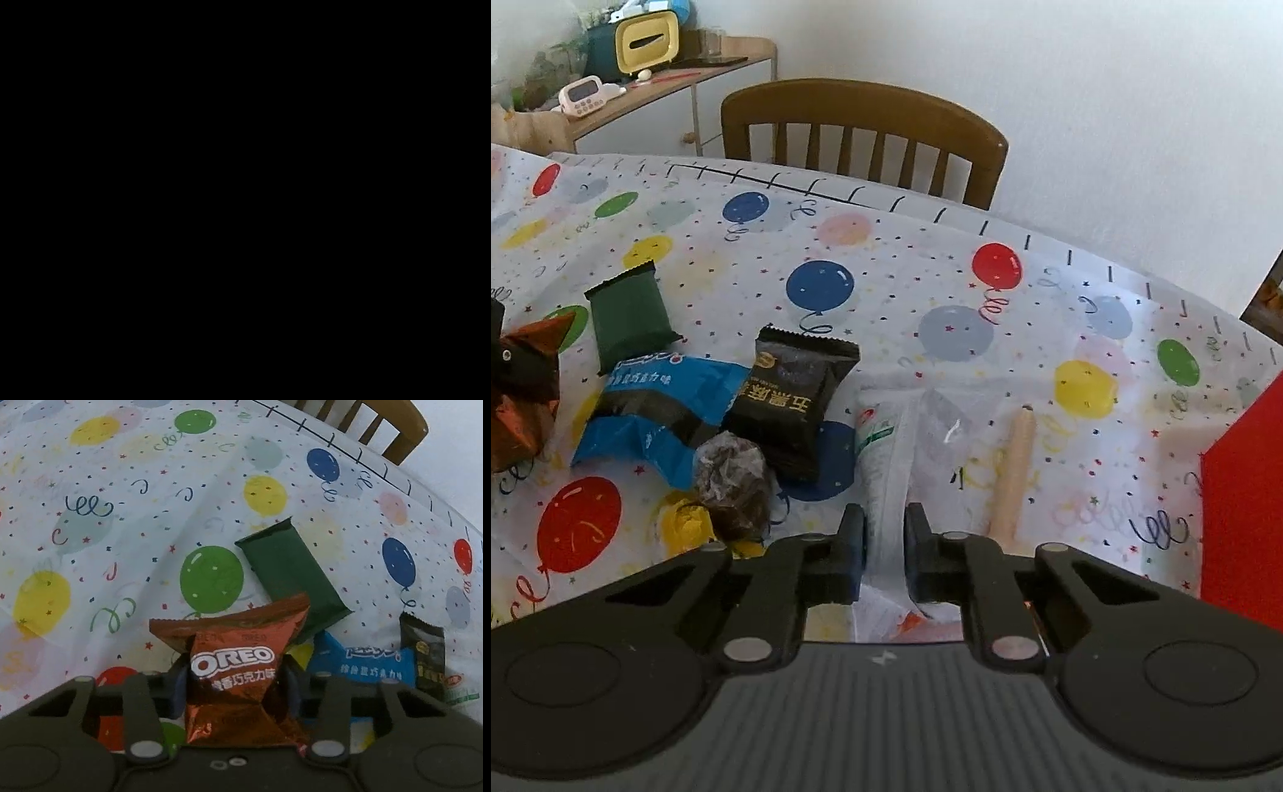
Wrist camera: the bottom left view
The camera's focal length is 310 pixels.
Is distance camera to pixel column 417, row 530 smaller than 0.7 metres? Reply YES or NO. YES
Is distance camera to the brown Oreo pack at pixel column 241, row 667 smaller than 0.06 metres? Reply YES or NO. NO
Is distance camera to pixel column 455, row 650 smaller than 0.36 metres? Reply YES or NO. YES
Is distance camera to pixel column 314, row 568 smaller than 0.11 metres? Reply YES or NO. NO
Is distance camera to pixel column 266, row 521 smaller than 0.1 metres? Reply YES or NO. NO
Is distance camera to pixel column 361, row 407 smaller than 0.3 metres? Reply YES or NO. NO
